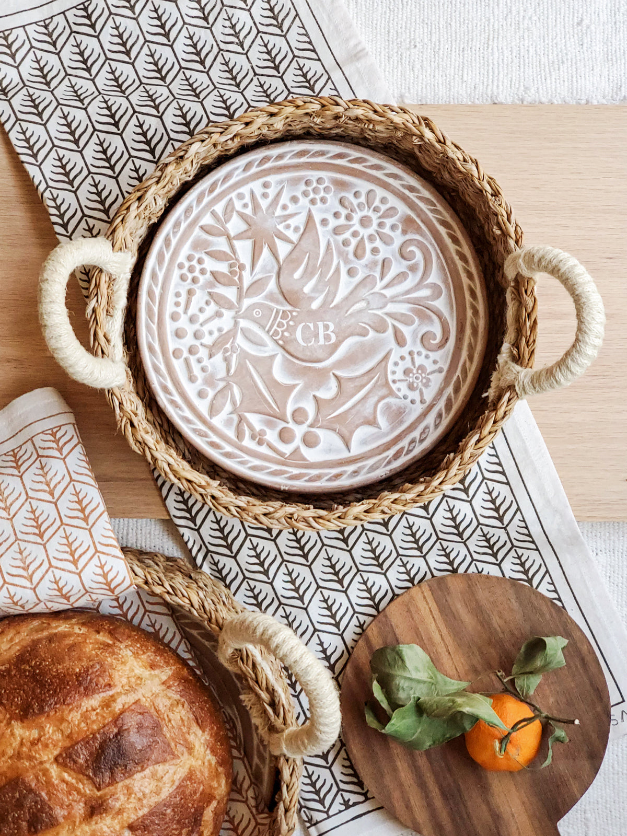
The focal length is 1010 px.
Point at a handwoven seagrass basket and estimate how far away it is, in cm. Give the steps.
Location: (479, 227)
Endpoints: (44, 323), (600, 302)
Size in pixels = sqrt((600 - 44)^2 + (323 - 302)^2) = 556 px
Real size: about 35.3 cm
Depth = focal length * real size / size in pixels = 1010 * 35.3 / 556 = 64.1 cm
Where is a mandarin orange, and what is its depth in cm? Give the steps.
Location: (492, 736)
Endpoints: (483, 767), (527, 706)
Size in pixels = sqrt((527 - 483)^2 + (767 - 706)^2) = 75 px
Real size: about 5.0 cm
Depth = focal length * real size / size in pixels = 1010 * 5.0 / 75 = 67.3 cm
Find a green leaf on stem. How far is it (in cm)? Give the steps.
Location: (420, 726)
Endpoints: (366, 721), (471, 728)
Size in pixels = sqrt((471 - 366)^2 + (728 - 721)^2) = 105 px
Real size: about 6.9 cm
Depth = focal length * real size / size in pixels = 1010 * 6.9 / 105 = 66.4 cm
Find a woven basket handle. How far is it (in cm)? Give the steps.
Location: (583, 334)
Endpoints: (536, 394), (561, 250)
Size in pixels = sqrt((561 - 536)^2 + (394 - 250)^2) = 146 px
Real size: about 8.6 cm
Depth = focal length * real size / size in pixels = 1010 * 8.6 / 146 = 59.5 cm
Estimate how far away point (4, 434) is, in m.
0.68
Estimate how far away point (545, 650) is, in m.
0.68
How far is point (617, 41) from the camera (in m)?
0.72
